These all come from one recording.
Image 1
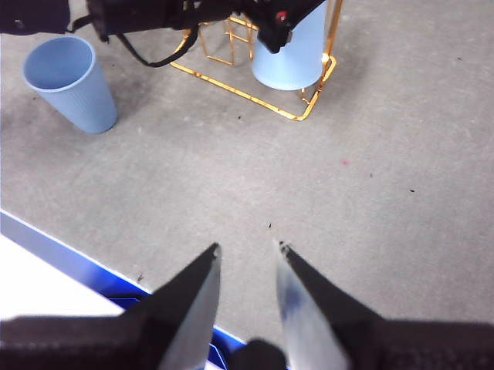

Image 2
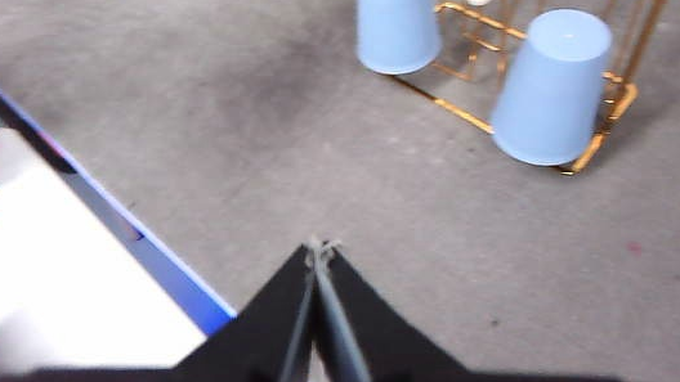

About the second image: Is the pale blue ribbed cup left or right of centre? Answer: Right
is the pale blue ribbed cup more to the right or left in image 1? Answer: Left
